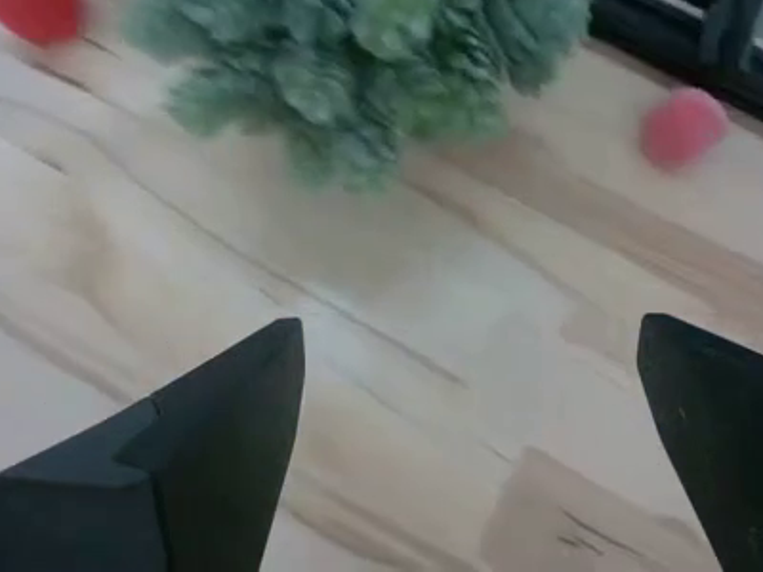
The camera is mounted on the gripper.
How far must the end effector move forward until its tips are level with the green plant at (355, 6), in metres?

0.060

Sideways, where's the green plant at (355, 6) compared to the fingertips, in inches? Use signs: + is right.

-1.0

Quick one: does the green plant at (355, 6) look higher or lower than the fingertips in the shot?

higher

